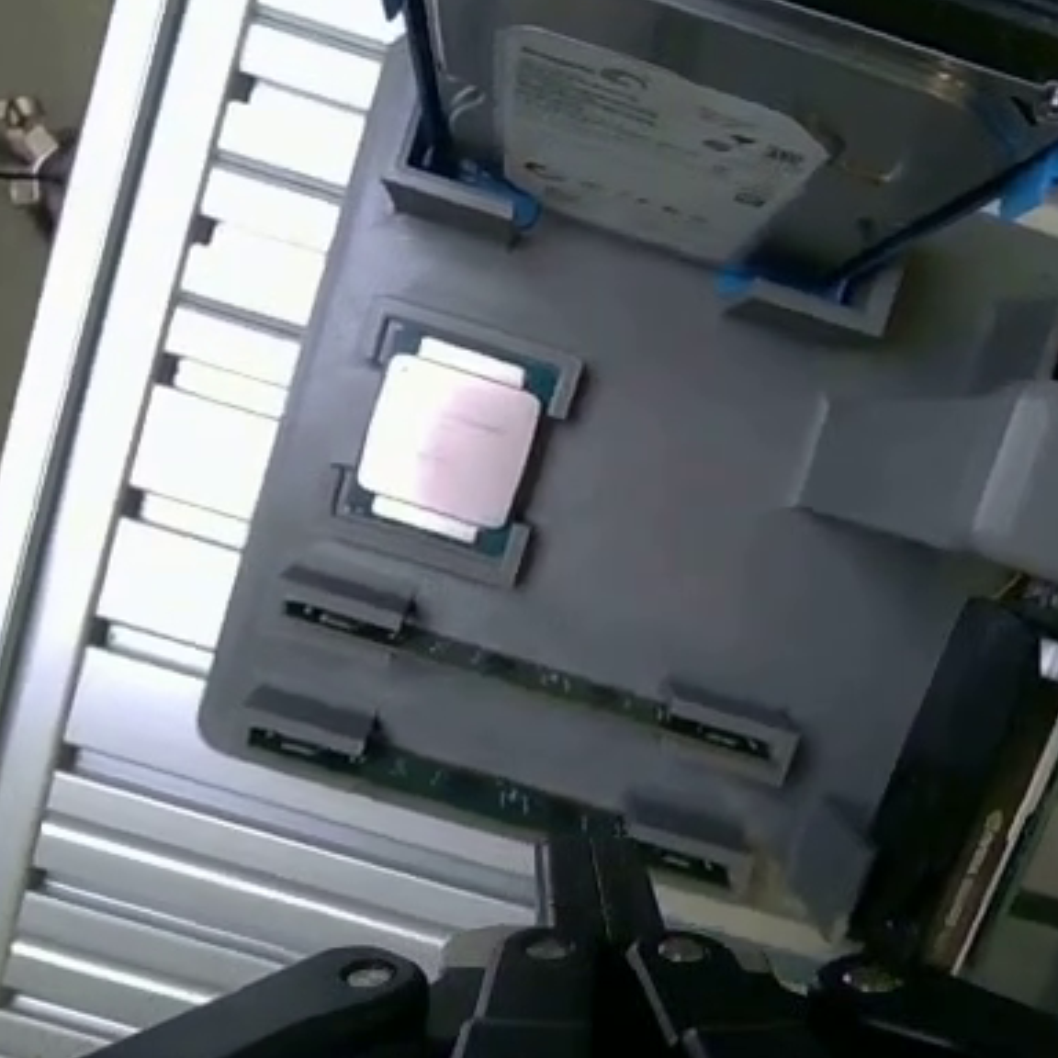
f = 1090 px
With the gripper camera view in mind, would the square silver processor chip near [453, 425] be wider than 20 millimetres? yes
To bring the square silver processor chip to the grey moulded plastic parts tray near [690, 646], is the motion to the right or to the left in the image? right
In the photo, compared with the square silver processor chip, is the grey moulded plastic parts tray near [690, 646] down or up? down
